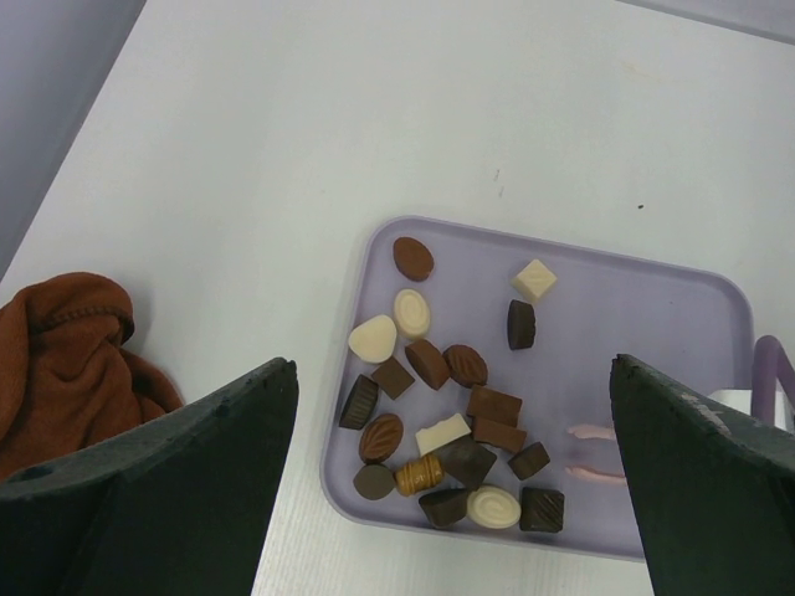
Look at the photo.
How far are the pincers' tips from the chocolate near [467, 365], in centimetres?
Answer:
That's about 22.4 centimetres.
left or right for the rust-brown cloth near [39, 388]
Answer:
Left.
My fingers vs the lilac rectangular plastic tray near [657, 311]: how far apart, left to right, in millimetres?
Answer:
Looks like 160 millimetres to the right.
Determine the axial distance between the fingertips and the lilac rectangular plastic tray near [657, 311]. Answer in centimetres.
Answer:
Still 18.1 centimetres.
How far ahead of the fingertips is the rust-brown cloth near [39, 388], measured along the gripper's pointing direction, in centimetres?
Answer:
Approx. 6.8 centimetres.
